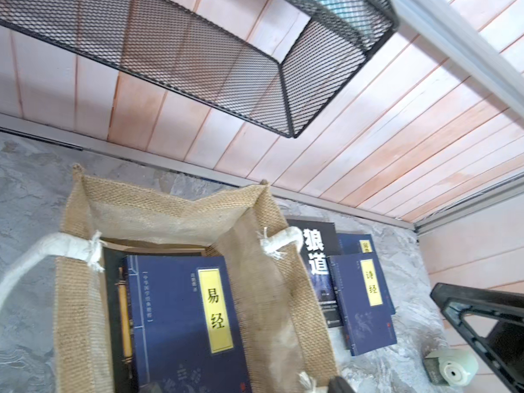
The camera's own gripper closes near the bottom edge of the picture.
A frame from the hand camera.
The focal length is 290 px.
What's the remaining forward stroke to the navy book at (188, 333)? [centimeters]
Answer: 16.6 centimeters.
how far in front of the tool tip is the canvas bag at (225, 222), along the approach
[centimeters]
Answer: 21.4 centimeters.
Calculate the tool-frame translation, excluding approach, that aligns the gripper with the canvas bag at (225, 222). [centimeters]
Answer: Left: 2.1 centimeters, down: 4.9 centimeters.
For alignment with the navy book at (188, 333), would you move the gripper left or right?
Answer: Left.
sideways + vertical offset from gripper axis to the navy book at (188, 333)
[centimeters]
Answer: Left: 6.1 centimeters, down: 14.9 centimeters.
